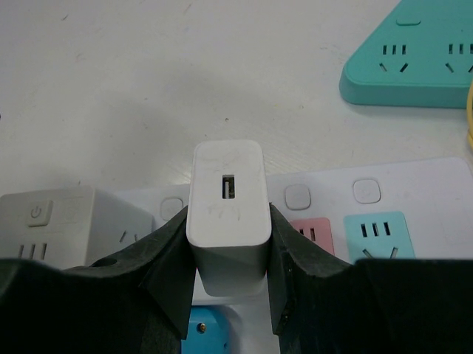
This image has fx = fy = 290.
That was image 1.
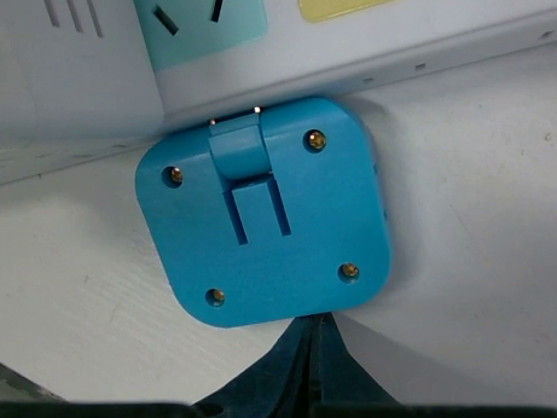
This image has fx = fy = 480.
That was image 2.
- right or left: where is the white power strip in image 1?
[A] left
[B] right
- B
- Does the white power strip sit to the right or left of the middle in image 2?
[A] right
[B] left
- B
